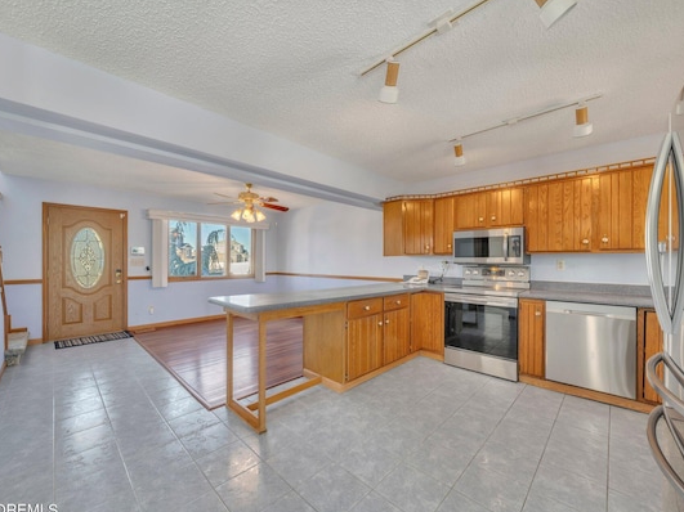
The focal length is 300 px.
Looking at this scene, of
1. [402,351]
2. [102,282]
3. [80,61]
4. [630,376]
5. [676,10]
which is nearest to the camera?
[676,10]

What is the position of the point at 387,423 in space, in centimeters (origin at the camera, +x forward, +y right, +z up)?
(230, 35, -130)

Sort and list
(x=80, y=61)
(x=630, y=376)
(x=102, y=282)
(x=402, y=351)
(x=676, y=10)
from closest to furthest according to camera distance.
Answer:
1. (x=676, y=10)
2. (x=80, y=61)
3. (x=630, y=376)
4. (x=402, y=351)
5. (x=102, y=282)

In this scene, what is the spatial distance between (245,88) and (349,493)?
8.78ft

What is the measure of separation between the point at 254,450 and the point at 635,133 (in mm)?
4334

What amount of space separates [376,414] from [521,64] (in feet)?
8.84

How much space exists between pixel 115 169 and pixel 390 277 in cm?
423

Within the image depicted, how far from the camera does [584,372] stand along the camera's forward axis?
2.73 meters

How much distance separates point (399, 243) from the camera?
435cm

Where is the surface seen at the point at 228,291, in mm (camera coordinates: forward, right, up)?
(6513, -2471, -775)

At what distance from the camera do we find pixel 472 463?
186 cm

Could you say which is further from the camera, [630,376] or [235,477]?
[630,376]

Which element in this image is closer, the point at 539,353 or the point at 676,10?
the point at 676,10

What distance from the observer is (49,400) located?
8.67 ft

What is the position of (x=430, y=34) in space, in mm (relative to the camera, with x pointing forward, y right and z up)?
(1650, 482, 1205)

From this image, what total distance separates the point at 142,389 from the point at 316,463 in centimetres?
205

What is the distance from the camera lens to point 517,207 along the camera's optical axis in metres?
3.44

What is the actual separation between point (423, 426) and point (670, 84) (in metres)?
2.99

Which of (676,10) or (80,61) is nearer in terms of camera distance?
(676,10)

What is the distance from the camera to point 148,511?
1506 millimetres

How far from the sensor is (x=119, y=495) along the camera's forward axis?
161 cm

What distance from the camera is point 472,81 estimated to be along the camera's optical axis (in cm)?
209

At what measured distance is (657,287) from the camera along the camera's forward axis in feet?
3.61
